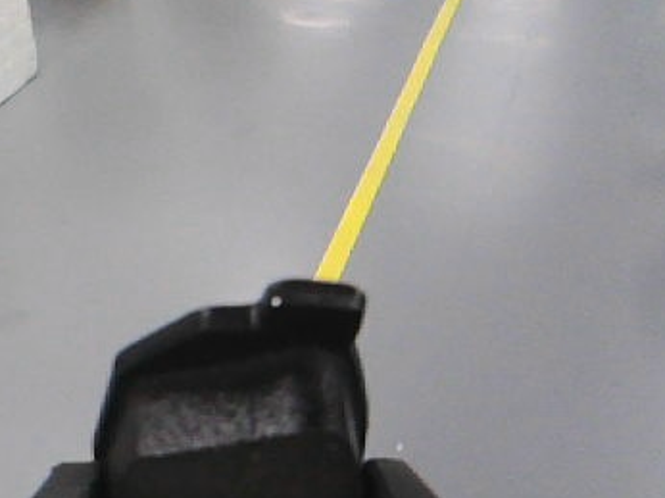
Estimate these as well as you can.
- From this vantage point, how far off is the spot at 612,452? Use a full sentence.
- The distance between the lens and the spot at 612,452 is 5.6 ft.
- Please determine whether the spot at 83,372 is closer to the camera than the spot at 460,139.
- Yes.
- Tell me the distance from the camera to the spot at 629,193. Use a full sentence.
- Measured from the camera, the spot at 629,193 is 8.5 ft away.
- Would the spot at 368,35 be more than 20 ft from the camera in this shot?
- No.
